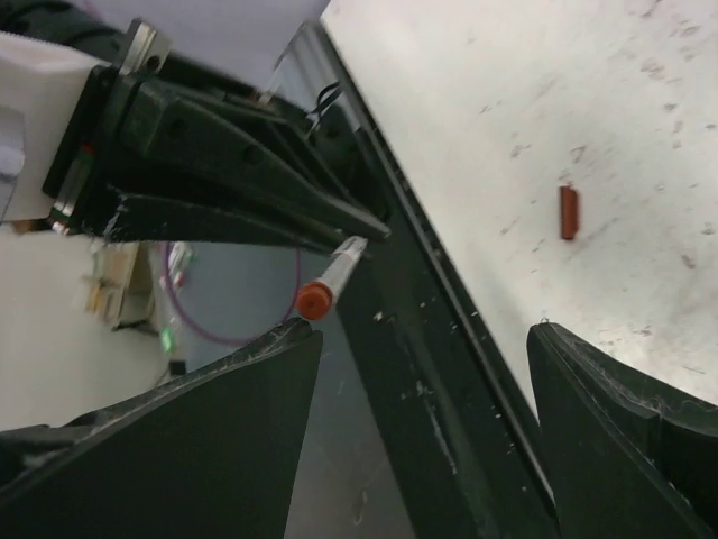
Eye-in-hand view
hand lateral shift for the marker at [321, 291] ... Left by 2.9 centimetres
